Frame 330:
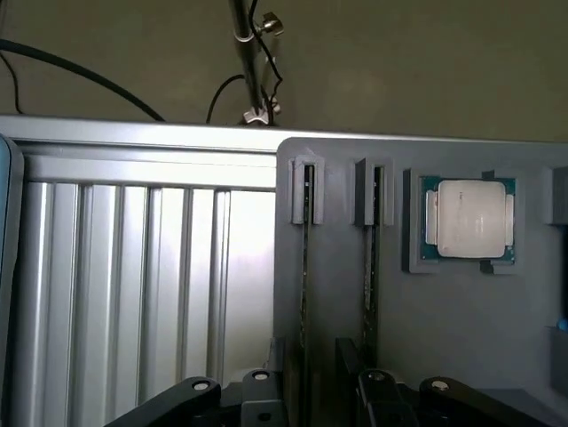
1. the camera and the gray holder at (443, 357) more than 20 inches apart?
No.
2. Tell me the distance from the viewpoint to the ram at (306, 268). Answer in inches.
Approx. 7.7 inches.
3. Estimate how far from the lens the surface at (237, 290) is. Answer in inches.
Approx. 8.1 inches.
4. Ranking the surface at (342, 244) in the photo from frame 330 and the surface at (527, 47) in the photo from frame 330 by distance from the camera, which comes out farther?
The surface at (527, 47) in the photo from frame 330.
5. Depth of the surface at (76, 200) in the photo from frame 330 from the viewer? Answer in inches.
Approx. 7.9 inches.
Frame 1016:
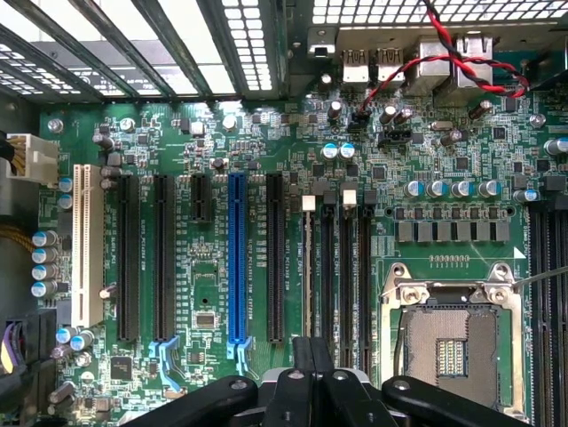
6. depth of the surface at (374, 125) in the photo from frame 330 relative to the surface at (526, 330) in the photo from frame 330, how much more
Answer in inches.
Approx. 33.9 inches.
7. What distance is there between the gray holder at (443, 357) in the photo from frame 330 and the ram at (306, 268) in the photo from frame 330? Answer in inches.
Approx. 3.8 inches.
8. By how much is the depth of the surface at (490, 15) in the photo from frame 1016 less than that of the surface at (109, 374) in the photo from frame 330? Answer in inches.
1.9 inches.
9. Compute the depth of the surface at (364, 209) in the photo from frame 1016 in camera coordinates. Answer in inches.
Approx. 7.1 inches.
